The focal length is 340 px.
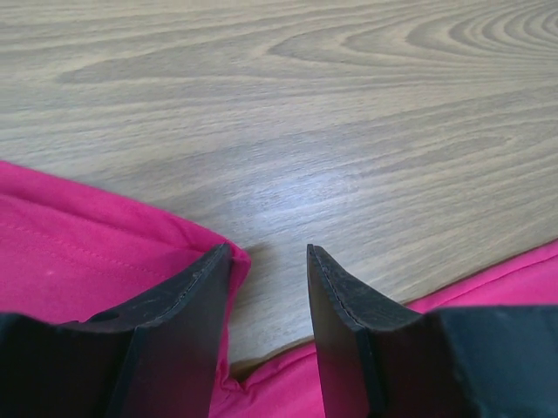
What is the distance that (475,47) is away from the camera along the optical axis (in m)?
0.224

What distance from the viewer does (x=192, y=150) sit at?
162 mm

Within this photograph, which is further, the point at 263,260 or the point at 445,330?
the point at 263,260

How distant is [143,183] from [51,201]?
0.120ft

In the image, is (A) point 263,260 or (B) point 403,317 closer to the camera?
(B) point 403,317

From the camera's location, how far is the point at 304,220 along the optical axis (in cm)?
18.1

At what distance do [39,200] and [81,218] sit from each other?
1.7cm

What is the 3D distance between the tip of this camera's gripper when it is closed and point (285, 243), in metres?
0.028

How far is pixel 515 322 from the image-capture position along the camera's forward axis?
0.033m

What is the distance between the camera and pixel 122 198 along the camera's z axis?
14.8cm

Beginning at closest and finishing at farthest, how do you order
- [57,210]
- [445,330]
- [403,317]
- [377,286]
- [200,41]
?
[445,330]
[403,317]
[57,210]
[200,41]
[377,286]

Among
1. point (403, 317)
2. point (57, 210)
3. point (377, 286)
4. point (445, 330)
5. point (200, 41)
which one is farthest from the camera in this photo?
point (377, 286)

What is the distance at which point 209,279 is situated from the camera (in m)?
0.103

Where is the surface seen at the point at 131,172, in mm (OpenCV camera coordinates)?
(-67, -18, 152)

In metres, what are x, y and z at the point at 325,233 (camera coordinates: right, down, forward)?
(0.024, 0.011, 0.185)

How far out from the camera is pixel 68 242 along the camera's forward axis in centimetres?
14.1

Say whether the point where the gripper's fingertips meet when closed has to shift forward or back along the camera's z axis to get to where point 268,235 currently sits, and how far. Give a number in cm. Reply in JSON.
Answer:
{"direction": "forward", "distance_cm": 2.4}

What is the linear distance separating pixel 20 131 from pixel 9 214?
34 millimetres

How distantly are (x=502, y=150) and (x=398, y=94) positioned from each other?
0.091 metres

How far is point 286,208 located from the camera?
17.7cm

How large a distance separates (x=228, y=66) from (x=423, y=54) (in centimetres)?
12.4

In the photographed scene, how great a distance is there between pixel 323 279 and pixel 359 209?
0.327 feet

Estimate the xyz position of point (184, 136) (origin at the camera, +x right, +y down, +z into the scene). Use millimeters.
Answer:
(-46, -37, 161)

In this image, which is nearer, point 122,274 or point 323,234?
point 122,274

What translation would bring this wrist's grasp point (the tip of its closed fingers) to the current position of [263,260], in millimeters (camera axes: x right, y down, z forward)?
(-3, 7, 23)

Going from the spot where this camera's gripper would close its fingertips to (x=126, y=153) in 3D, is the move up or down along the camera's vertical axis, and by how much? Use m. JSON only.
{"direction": "up", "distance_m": 0.043}

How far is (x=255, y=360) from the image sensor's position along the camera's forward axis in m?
0.170
